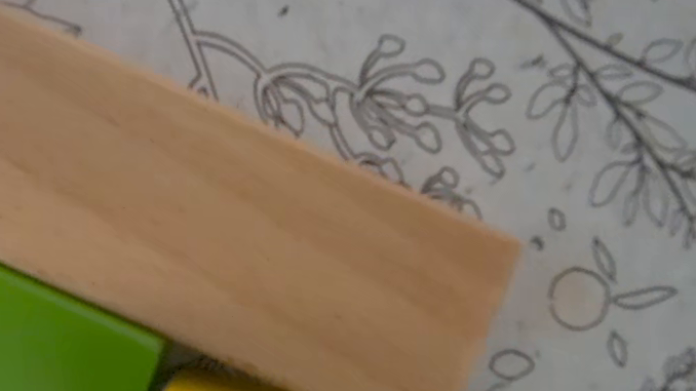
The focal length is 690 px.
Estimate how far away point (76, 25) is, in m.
0.103
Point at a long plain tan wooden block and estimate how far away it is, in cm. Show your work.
Location: (8, 135)
Edges: (117, 313), (211, 100)
Size in the image = sqrt((211 - 117)^2 + (313 - 100)^2) = 233 px
Physical size ≈ 3.0 cm
Depth = focal length * physical size / size in the image = 690 * 3.0 / 233 = 8.9 cm
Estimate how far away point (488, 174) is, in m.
0.104
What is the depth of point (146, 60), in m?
0.103
